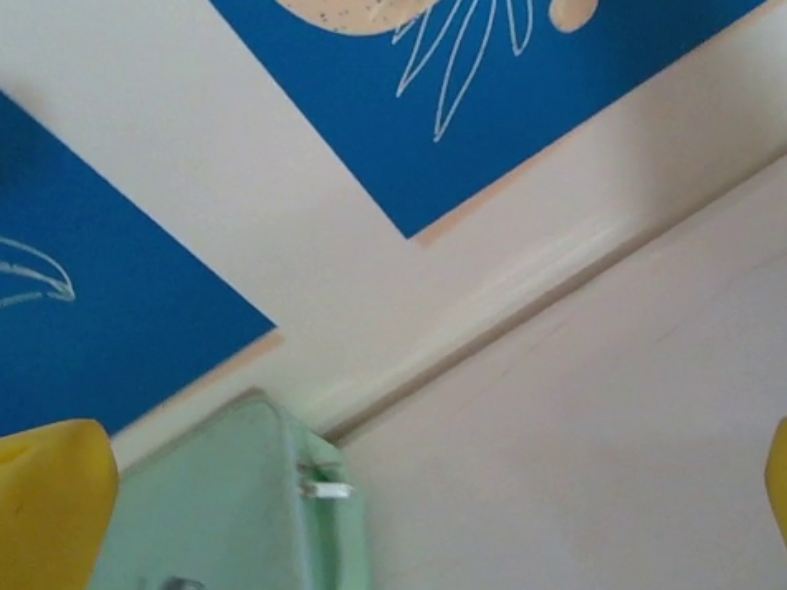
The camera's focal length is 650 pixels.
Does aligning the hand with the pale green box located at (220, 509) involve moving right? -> no
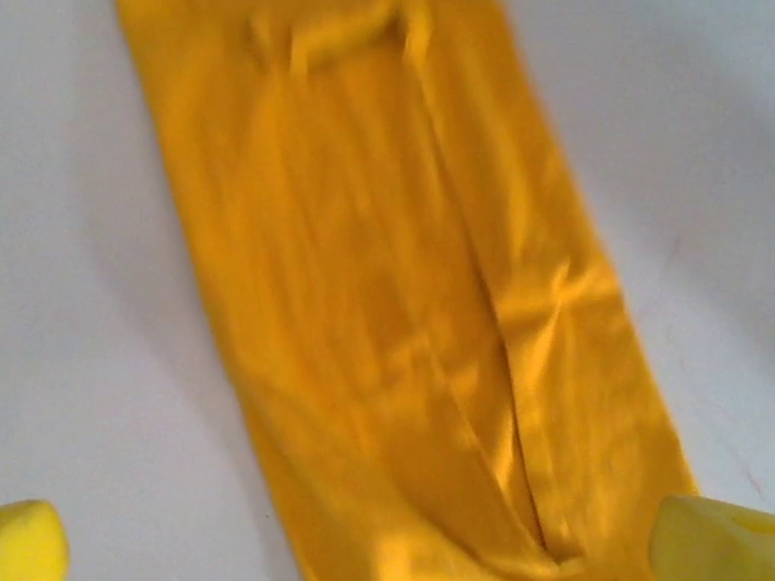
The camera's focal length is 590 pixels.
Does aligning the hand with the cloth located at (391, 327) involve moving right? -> yes
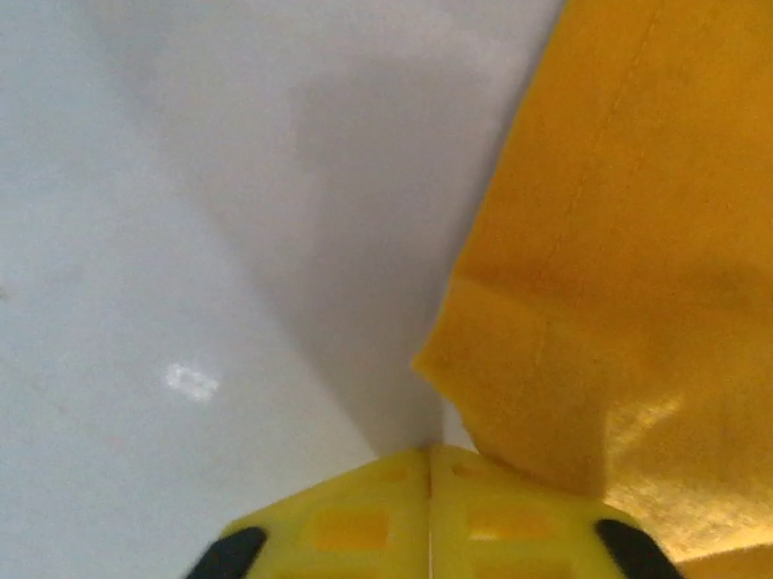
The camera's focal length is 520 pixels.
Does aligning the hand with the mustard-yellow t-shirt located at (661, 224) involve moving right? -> yes
